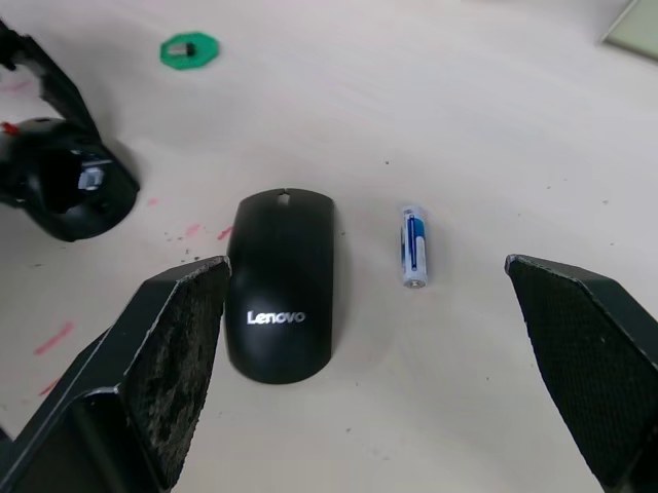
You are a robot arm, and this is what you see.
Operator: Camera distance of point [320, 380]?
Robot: Maybe 7.5 inches.
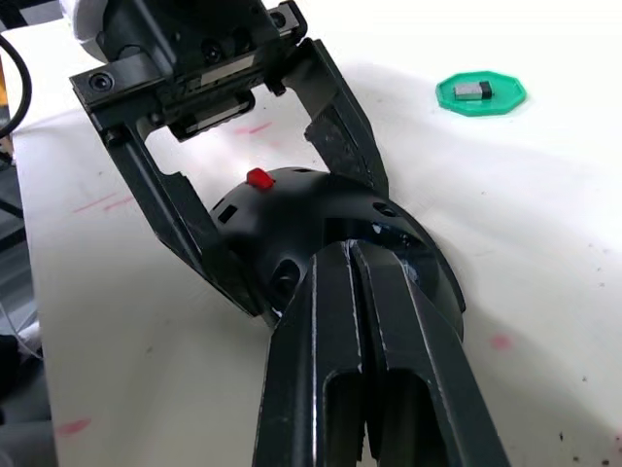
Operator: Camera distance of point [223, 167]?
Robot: Maybe 8.1 inches.
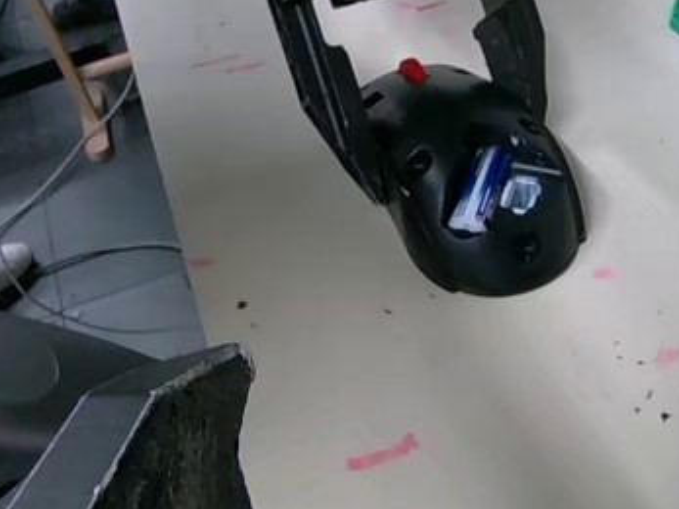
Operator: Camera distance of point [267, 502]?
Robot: Maybe 8.0 inches.
